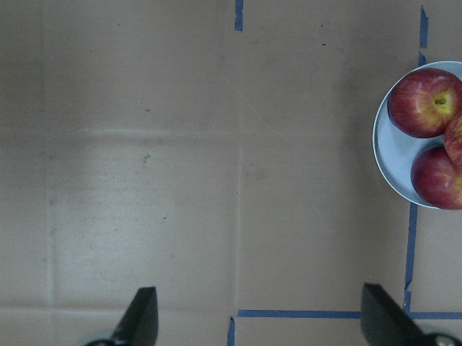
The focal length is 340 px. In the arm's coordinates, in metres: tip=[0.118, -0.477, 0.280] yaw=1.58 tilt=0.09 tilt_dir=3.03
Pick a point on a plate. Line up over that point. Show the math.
Plate: pixel (389, 155)
Spot straight below the gripper: (241, 215)
Error right in the picture ≈ 0.190 m
Error up in the picture ≈ 0.074 m
Picture right, in the arm's axes = (cos(yaw), sin(yaw)) = (cos(1.58), sin(1.58)) = (-0.009, 1.000)
Picture up, in the arm's axes = (-sin(yaw), cos(yaw)) = (-1.000, -0.009)
Move = error right * picture right + error up * picture up = 0.190 * (-0.009, 1.000) + 0.074 * (-1.000, -0.009) = (-0.076, 0.189) m
New position = tip + move = (0.118, -0.477) + (-0.076, 0.189) = (0.042, -0.288) m
Distance to move = sqrt((-0.076)^2 + 0.189^2) = 0.204 m
Lined up already (within 0.02 m)? 0.204 >= 0.02, so no
